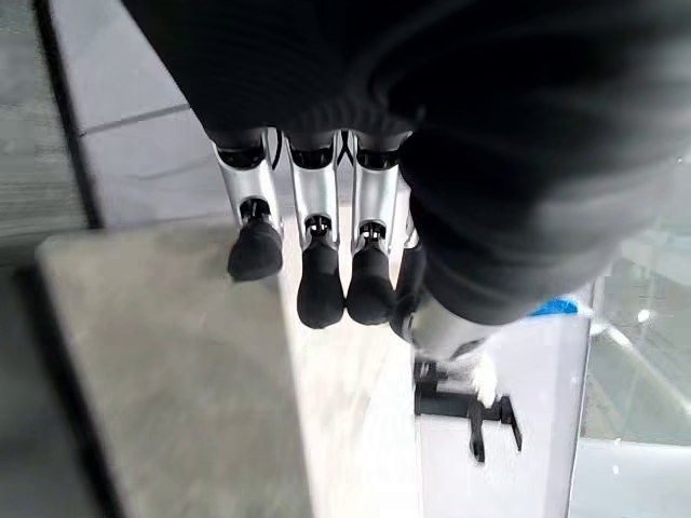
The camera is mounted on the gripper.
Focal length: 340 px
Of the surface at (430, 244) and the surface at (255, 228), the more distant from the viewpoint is the surface at (255, 228).
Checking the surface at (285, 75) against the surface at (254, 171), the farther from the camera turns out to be the surface at (254, 171).
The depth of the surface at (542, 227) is five centimetres.
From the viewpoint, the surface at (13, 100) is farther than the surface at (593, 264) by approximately fifty-eight centimetres.
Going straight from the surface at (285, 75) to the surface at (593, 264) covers seven centimetres.
